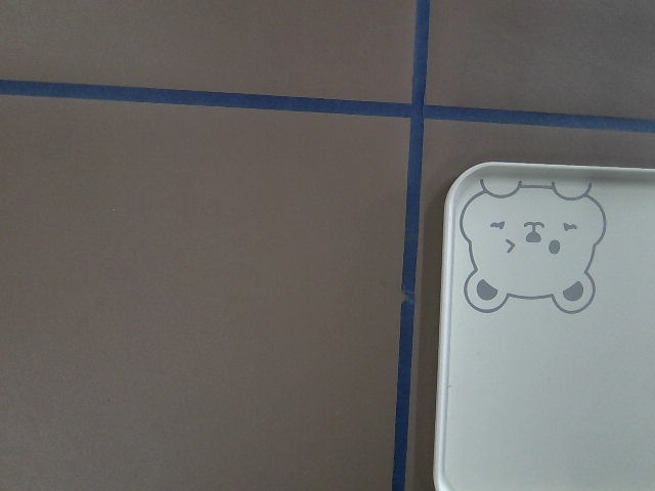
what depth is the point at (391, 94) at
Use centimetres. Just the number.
34.4
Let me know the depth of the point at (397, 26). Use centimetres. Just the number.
34.1
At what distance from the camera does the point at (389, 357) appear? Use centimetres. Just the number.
35.4
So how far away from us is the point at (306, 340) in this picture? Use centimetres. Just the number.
35.0
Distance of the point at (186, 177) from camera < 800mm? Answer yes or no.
yes
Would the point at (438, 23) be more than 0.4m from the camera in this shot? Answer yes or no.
no
